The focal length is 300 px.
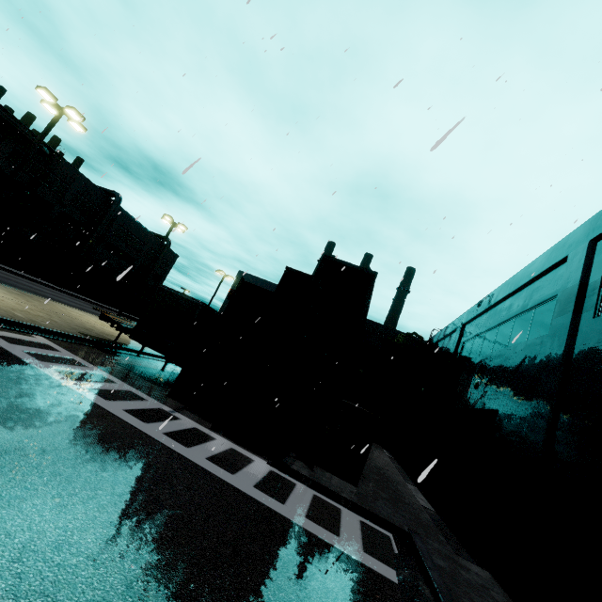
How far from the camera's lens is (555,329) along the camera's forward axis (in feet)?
30.4

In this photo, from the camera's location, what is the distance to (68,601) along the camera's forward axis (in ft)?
9.48

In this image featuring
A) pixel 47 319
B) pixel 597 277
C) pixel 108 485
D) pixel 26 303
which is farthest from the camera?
pixel 26 303

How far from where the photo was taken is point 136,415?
8.47 meters

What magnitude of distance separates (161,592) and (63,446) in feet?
11.1

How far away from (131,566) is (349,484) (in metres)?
8.25

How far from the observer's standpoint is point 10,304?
1456cm

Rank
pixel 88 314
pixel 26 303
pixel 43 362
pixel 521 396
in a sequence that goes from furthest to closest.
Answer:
1. pixel 88 314
2. pixel 26 303
3. pixel 521 396
4. pixel 43 362

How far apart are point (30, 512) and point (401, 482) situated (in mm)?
15417

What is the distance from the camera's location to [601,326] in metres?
7.73

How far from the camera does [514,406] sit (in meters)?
10.3

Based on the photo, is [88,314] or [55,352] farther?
[88,314]

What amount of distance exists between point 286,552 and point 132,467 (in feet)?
10.6

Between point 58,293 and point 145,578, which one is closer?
point 145,578

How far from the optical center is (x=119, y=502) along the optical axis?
15.1 ft

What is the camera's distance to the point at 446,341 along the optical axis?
75.5ft

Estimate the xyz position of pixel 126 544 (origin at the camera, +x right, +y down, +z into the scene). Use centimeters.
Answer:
(-225, 313, 388)

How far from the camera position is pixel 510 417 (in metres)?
10.3

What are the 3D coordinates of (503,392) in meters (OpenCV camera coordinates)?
(7.68, 3.47, 11.40)

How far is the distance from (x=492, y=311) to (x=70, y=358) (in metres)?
19.2

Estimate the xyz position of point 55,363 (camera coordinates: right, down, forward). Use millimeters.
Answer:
(-7912, 2020, 9719)

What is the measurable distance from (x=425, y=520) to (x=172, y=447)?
877cm

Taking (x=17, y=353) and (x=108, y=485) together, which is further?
(x=17, y=353)
